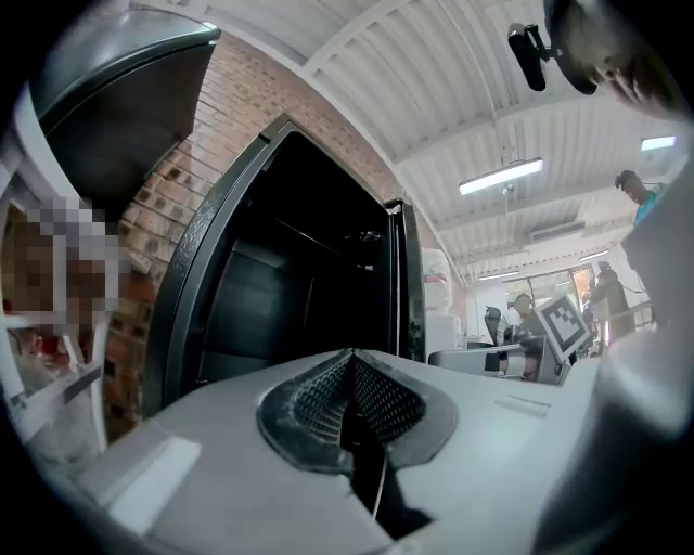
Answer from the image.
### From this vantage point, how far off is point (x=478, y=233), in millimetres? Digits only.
3039

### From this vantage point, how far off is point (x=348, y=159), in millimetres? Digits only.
1070

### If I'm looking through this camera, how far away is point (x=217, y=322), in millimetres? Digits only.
338

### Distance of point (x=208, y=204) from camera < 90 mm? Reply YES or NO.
NO.

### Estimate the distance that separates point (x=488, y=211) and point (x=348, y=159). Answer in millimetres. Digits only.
3014

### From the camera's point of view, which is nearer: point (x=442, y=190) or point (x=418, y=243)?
point (x=418, y=243)

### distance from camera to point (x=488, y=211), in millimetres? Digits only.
2446

